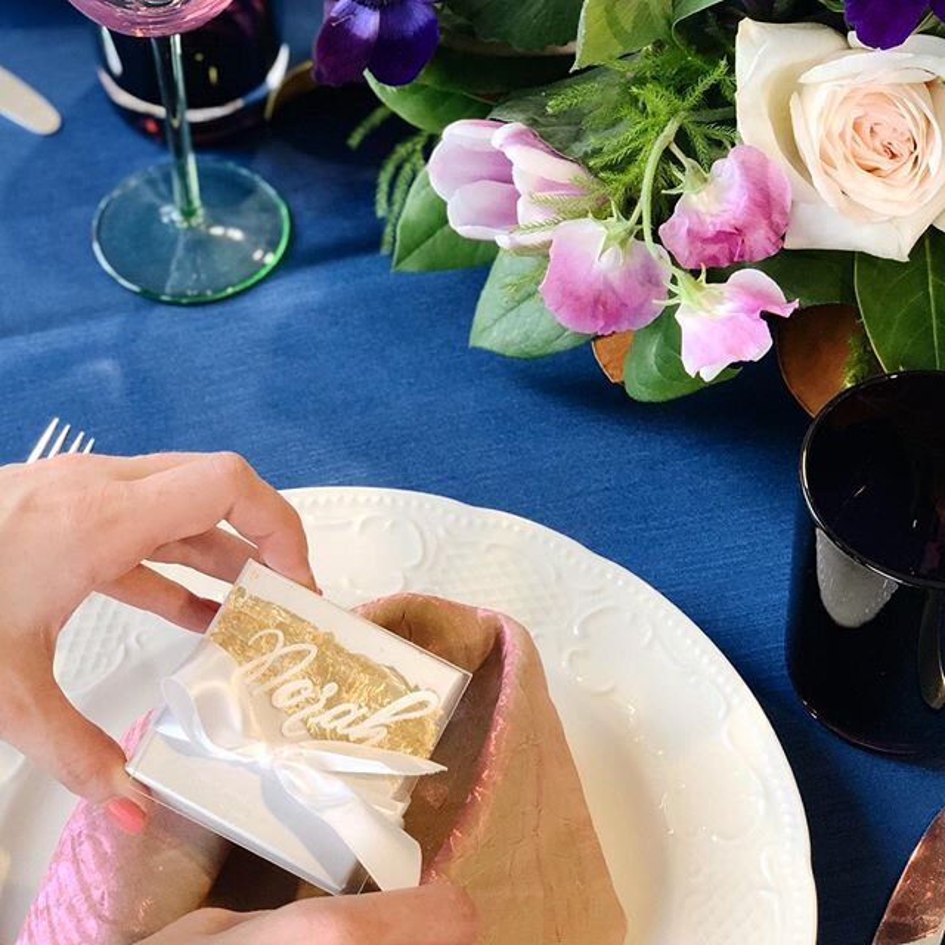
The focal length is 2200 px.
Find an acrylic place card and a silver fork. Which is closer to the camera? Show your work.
Acrylic place card: at (300, 734), depth ≈ 62.2 cm
Silver fork: at (58, 442), depth ≈ 80.3 cm
Compare the depths: 62.2 < 80.3
Closer to the camera: acrylic place card
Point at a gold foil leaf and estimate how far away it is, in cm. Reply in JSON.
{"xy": [324, 679], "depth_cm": 63.1}
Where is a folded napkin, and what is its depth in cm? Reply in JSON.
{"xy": [452, 817], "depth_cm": 65.3}
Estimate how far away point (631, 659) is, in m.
0.712
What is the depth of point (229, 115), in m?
0.943
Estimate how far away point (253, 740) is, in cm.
61.4
